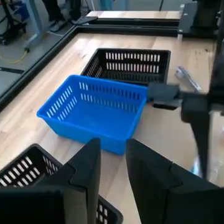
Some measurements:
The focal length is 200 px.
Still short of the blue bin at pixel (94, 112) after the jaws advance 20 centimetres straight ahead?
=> Yes.
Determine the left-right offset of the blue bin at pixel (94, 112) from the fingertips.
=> 1.4 centimetres left.
